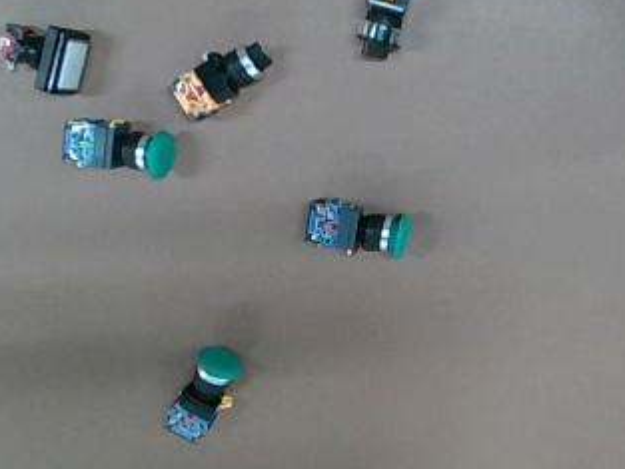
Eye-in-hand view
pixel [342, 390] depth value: 670mm
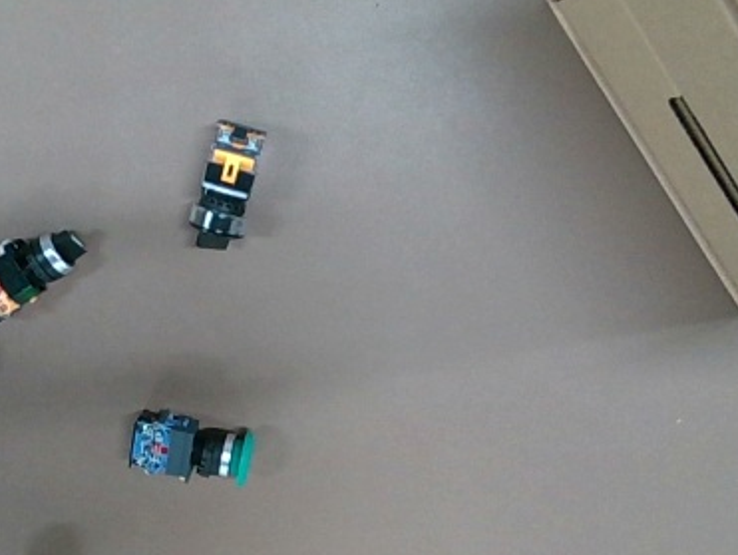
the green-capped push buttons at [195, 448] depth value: 487mm
